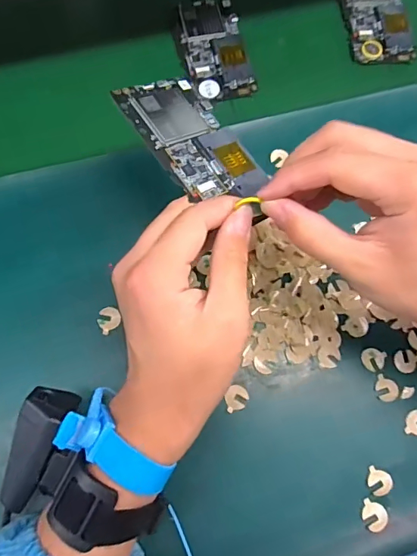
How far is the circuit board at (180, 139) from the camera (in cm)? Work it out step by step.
Edge pixels: (147, 84), (242, 198)
Physical size ≈ 10.0 cm
Size in the image = √((242 - 147)² + (198 - 84)²) = 148 px
Focal length ≈ 450 px
Depth = focal length · physical size / size in the image = 450 · 10.0 / 148 = 30.4 cm
